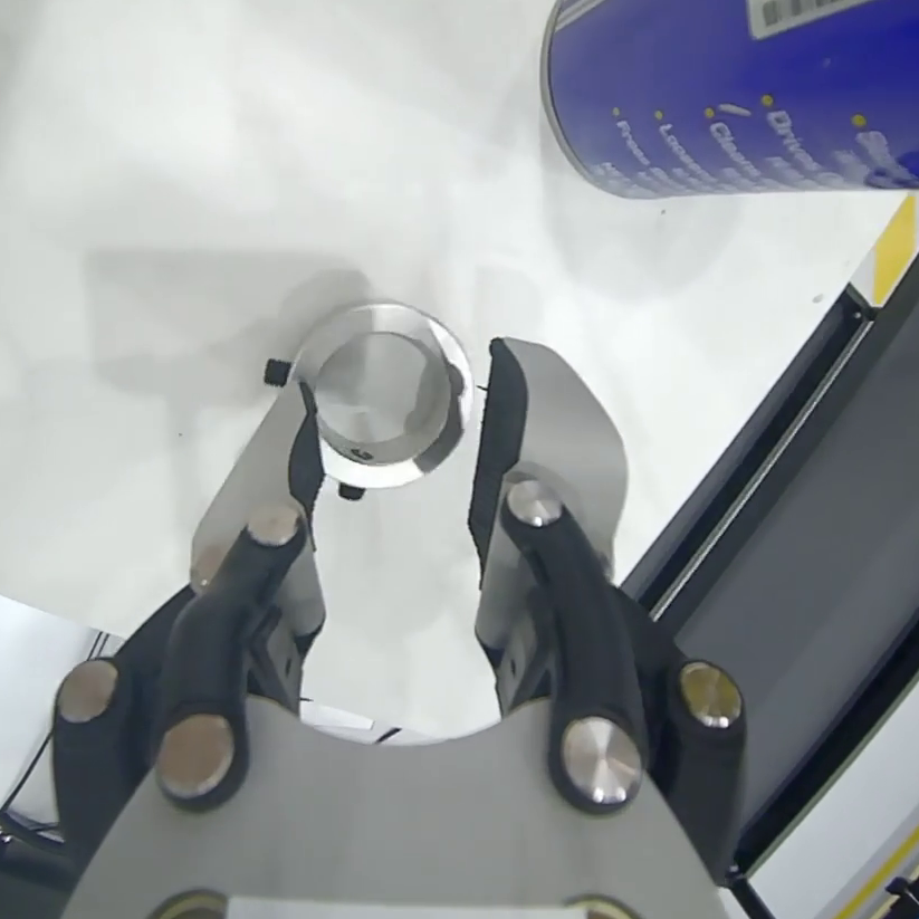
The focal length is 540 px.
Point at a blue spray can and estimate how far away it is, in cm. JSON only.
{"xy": [785, 35], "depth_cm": 7.1}
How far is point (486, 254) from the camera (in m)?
0.149
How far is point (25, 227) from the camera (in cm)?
12.2
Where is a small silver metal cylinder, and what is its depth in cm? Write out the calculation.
Pixel: (383, 403)
Opposite edges: (350, 306), (421, 477)
Apparent size = sqrt((421 - 350)^2 + (477 - 306)^2) = 185 px
Actual size ≈ 5.0 cm
Depth = focal length * actual size / apparent size = 540 * 5.0 / 185 = 14.6 cm
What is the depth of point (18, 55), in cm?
11.2
